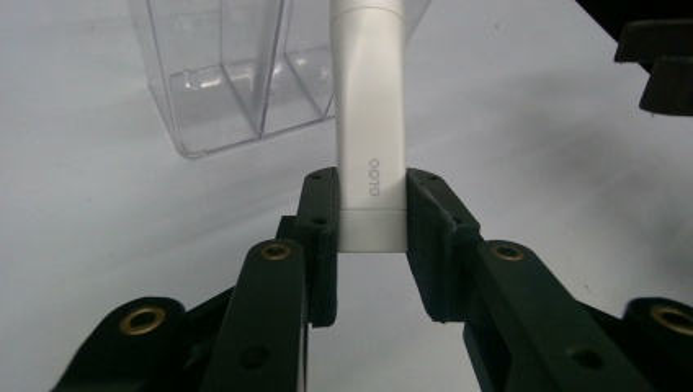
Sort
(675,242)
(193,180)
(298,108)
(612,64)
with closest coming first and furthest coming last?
(193,180)
(298,108)
(675,242)
(612,64)

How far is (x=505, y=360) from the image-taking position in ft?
0.21

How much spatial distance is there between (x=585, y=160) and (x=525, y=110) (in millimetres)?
62

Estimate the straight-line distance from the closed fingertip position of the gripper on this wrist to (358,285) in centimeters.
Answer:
7.5

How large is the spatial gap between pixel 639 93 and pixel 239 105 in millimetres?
398

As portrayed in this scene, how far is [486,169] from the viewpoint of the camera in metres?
0.24

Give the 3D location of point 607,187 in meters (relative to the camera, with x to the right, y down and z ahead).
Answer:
(0.203, -0.007, 0.275)

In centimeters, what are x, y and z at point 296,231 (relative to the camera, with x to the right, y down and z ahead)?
(-1.1, 0.8, 8.0)

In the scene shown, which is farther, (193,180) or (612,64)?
(612,64)

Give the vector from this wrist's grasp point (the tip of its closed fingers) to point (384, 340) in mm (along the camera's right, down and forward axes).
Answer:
(9, 62, 57)

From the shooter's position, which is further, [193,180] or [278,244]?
[193,180]

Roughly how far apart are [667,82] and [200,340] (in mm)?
202

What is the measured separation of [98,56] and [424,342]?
0.23 metres

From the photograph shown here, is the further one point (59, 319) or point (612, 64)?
point (612, 64)

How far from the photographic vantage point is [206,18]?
11.6 centimetres

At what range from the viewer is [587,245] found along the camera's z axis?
0.24 metres

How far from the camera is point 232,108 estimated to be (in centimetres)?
20.3

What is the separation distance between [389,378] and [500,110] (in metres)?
0.22

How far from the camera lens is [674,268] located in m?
0.26

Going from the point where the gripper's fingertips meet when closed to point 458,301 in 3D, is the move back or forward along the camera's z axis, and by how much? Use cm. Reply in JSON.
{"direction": "back", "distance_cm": 3.2}

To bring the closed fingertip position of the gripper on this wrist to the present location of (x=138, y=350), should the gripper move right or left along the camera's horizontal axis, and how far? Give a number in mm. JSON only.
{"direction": "left", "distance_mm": 41}

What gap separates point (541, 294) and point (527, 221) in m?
0.19

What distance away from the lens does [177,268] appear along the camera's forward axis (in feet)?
0.52

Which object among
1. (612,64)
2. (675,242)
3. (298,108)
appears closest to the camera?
(298,108)

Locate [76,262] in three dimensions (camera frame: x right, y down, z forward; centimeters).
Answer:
(-11.4, 2.8, 14.8)

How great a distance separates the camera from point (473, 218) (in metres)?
0.08

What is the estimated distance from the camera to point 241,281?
6.4 centimetres
